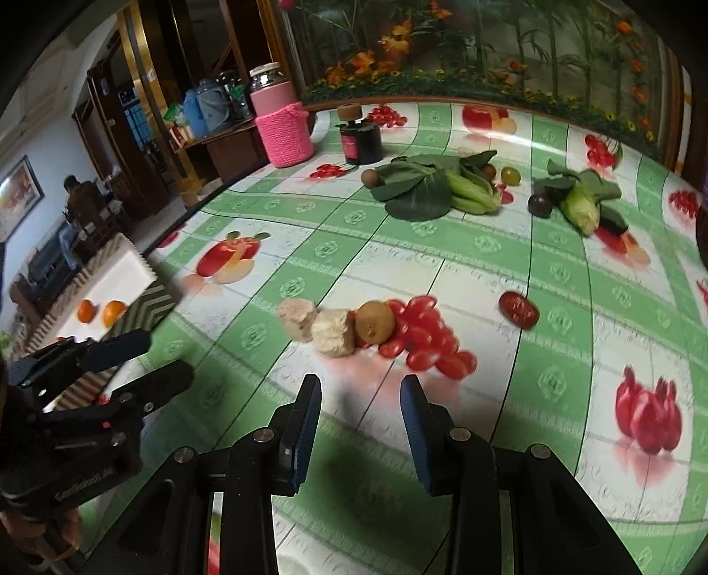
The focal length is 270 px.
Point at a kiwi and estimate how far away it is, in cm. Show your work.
Position in the image: (375, 327)
Opposite edges: (375, 300), (375, 345)
Apparent size = 345 - 300 = 45 px
Physical size ~ 2.6 cm
Depth = focal length * physical size / apparent size = 270 * 2.6 / 45 = 15.6 cm
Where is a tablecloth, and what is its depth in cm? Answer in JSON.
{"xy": [443, 266], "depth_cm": 19.8}
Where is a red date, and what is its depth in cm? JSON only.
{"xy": [518, 310], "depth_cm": 14.7}
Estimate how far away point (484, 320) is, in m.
0.16
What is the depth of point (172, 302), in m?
0.22
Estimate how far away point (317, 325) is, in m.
0.15
